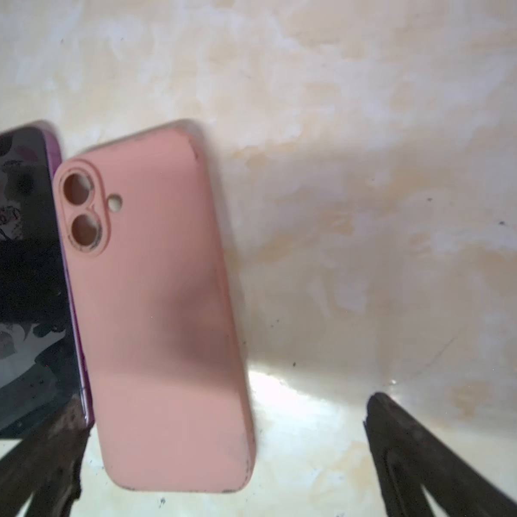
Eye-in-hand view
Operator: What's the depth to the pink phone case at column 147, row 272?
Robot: around 13 centimetres
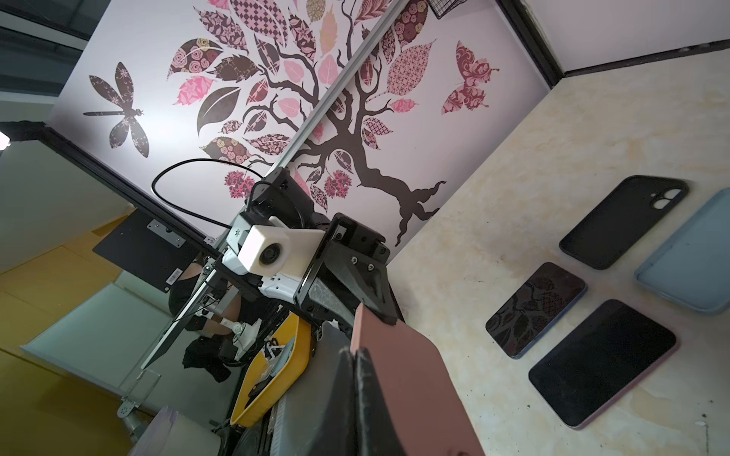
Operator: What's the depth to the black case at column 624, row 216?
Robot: around 37 centimetres
